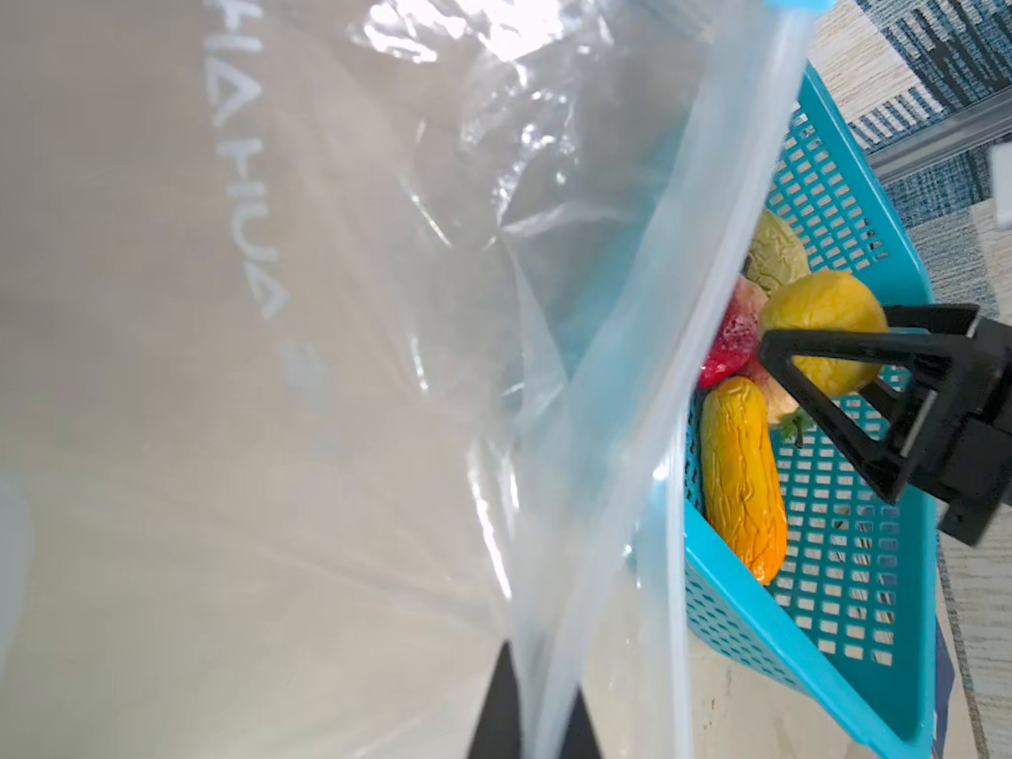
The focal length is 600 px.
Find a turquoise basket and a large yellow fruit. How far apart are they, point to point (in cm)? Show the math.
Turquoise basket: at (835, 630), depth ≈ 33.7 cm
Large yellow fruit: at (740, 474), depth ≈ 32.9 cm
Offset across the image ≈ 10.1 cm
Depth offset = 33.7 - 32.9 = 0.8 cm
Distance = √(offset across the image² + depth offset²) = √(10.1² + 0.8²) = 10.1 cm
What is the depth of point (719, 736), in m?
0.349
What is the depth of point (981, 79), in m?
0.662
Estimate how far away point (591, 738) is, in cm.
7.4
